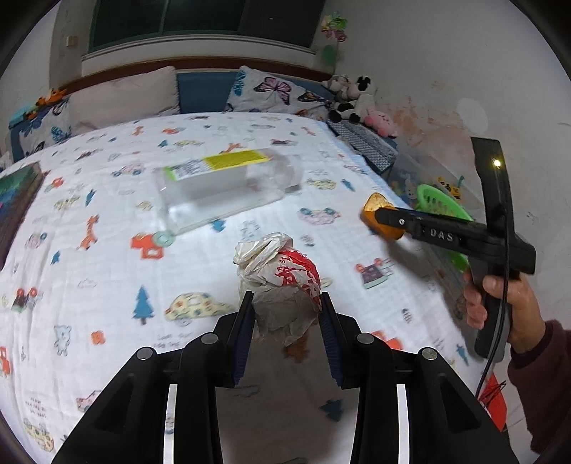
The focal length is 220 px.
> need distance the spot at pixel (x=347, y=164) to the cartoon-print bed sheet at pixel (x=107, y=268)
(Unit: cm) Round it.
39
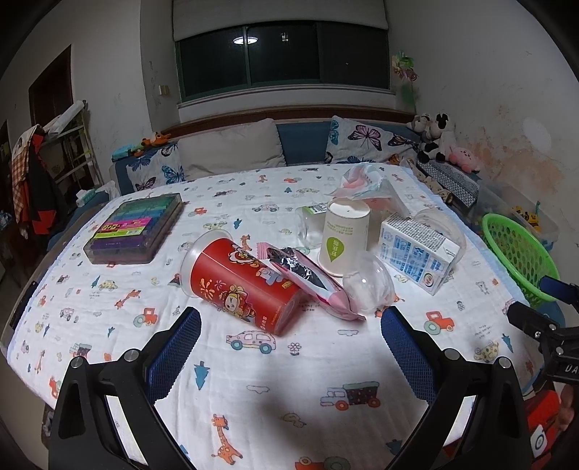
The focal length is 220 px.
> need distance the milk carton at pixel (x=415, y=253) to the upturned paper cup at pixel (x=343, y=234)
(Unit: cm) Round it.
10
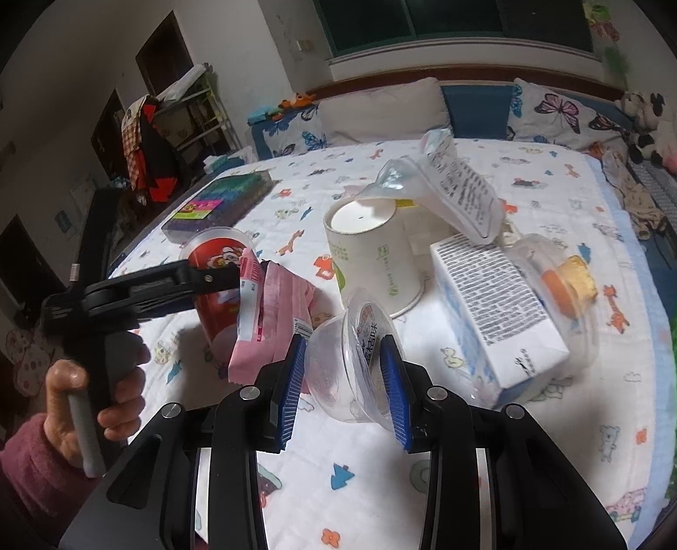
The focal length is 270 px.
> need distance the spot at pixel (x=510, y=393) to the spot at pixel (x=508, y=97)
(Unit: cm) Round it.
123
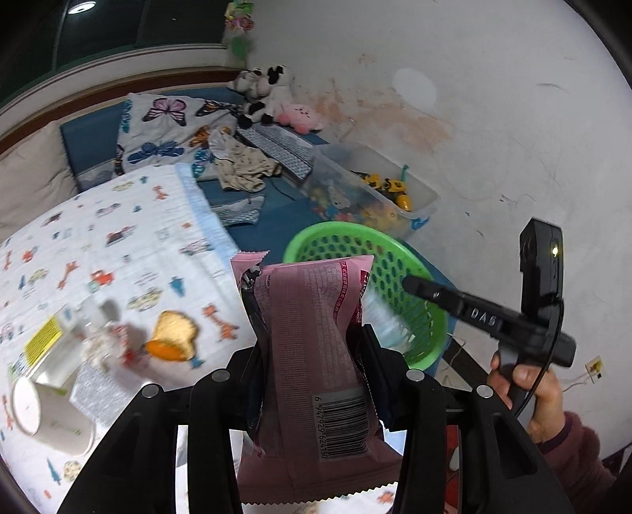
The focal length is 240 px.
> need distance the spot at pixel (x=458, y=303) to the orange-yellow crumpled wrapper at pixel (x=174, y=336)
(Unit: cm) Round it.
25
